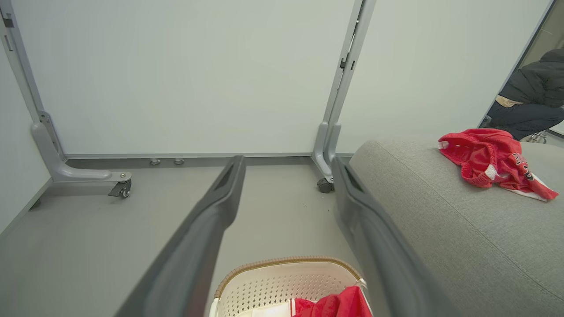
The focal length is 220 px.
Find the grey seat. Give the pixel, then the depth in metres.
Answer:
(440, 228), 0.402 metres

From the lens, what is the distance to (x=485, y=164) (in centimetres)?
42.6

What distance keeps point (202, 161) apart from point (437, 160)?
827 mm

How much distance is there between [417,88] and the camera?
95.6cm

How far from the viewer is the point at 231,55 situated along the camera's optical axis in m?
0.698

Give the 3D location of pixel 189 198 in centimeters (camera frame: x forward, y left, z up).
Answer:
(74.5, 32.3, -16.4)

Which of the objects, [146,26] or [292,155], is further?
[292,155]

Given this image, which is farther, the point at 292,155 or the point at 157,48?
the point at 292,155

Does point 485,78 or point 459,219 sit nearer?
point 459,219

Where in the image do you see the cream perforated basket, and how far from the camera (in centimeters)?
(282, 282), 47.0 centimeters

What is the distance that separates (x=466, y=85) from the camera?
3.358 ft

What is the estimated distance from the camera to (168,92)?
0.701m

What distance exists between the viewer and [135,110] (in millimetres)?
699

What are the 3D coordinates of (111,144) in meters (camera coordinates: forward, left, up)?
(0.733, 0.594, 0.024)

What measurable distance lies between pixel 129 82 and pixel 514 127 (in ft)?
8.958

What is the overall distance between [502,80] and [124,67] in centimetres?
166.8

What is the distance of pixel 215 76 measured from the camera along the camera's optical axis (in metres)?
0.717

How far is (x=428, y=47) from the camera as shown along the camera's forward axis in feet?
2.833

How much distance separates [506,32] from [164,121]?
150.5 cm
